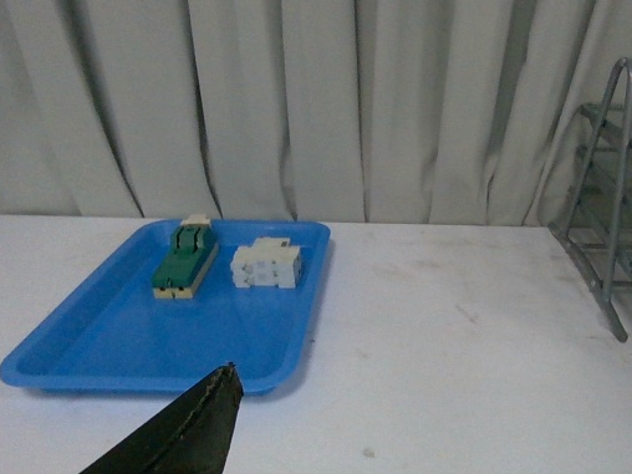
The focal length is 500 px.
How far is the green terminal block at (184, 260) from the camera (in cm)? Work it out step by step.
Physical size ~ 5.3 cm
Edges: (168, 253), (207, 271)
Size in pixels = sqrt((207 - 168)**2 + (271 - 253)**2) = 43 px
Depth = focal length * physical size / size in pixels = 500 * 5.3 / 43 = 61.6 cm
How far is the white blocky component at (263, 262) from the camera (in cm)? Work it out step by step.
Physical size ~ 8.1 cm
Edges: (232, 262), (301, 262)
Size in pixels = 301 - 232 = 69 px
Depth = focal length * physical size / size in pixels = 500 * 8.1 / 69 = 58.7 cm
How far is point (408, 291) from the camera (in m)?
0.601
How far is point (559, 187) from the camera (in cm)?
71.6
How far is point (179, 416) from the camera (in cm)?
8.0
